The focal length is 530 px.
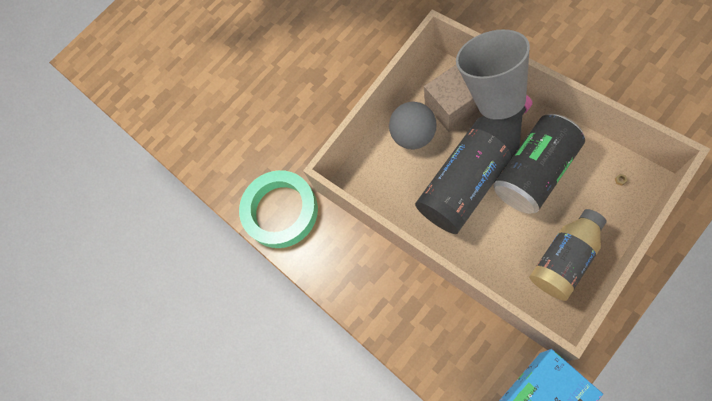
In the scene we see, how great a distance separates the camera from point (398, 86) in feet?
2.59

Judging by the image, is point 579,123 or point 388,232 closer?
point 388,232

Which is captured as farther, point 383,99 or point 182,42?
point 182,42

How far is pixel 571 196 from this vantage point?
0.71m

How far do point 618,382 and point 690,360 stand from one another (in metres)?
0.18

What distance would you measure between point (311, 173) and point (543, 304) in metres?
0.34

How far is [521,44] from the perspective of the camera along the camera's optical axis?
25.52 inches

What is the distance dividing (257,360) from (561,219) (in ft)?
3.23

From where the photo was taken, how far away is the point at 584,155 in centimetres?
72.5

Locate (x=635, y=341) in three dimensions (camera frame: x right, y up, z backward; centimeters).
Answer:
(68.4, -34.5, -129.1)

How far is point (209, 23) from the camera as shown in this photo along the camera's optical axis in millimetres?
906

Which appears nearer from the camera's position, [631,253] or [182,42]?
[631,253]

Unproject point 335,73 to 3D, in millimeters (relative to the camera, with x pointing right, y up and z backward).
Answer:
(-32, 200, -834)

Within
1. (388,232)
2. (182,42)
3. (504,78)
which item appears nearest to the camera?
(504,78)

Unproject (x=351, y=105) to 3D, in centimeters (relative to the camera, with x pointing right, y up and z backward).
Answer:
(-0.7, 14.6, -81.0)

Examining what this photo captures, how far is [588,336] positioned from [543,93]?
1.106 ft

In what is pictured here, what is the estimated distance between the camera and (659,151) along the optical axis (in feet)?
2.23

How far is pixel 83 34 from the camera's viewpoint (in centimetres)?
94.2

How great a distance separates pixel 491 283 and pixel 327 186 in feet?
0.81

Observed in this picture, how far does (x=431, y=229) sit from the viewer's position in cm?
72.3

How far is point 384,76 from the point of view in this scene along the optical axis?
731 mm

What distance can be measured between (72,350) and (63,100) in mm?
851

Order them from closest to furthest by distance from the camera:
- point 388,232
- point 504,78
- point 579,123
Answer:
1. point 504,78
2. point 388,232
3. point 579,123
